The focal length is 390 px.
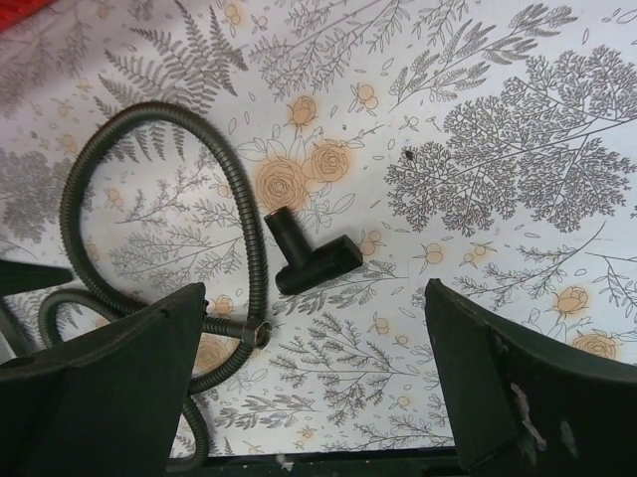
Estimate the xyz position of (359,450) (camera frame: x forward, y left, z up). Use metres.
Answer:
(0.338, -0.036, -0.181)

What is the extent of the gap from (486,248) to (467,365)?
0.571 feet

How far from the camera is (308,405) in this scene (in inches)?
13.30

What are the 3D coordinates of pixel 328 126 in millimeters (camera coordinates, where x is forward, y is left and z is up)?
(269, -7, 80)

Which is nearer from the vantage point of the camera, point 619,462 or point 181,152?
point 619,462

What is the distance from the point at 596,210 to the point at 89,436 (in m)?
0.277

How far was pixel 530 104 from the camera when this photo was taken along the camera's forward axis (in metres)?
0.233

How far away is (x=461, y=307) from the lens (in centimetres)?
11.5

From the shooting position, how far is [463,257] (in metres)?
0.269

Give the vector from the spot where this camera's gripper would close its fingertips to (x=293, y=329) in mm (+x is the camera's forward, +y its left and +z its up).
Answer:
(172, 20, -52)

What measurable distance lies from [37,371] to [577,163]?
27.5 centimetres

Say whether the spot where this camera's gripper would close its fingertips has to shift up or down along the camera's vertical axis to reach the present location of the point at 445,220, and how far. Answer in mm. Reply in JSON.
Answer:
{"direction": "up", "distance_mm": 35}

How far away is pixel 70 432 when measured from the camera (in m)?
0.069

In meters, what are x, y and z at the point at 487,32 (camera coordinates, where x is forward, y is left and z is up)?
(0.229, -0.100, 0.125)

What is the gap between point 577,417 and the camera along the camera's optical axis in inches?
2.44

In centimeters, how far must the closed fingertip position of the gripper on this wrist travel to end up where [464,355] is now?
5.9

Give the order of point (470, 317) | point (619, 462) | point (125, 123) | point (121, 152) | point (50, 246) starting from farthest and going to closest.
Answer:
point (50, 246) > point (121, 152) > point (125, 123) > point (470, 317) > point (619, 462)

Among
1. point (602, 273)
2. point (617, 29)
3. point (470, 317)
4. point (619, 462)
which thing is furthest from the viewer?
point (602, 273)

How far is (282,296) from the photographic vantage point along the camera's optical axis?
0.315m

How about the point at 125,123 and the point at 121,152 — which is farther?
the point at 121,152

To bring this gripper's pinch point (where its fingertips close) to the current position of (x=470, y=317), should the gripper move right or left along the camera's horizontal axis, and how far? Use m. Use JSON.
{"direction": "right", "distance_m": 0.043}

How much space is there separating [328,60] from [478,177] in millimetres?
125

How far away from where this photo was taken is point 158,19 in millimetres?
281

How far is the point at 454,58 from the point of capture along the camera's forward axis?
0.779 feet

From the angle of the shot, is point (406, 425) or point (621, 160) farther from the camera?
point (406, 425)

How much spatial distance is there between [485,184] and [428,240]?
2.05 inches

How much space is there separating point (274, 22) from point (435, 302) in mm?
220
